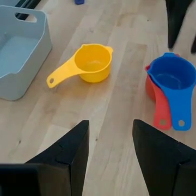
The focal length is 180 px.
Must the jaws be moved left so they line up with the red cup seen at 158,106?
no
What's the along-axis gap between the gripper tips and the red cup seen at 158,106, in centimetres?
About 16.7 cm along the axis.
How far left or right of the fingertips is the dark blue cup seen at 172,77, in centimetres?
Roughly 14.1 cm to the right for the dark blue cup seen at 172,77.
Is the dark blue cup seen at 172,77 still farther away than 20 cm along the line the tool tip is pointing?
yes
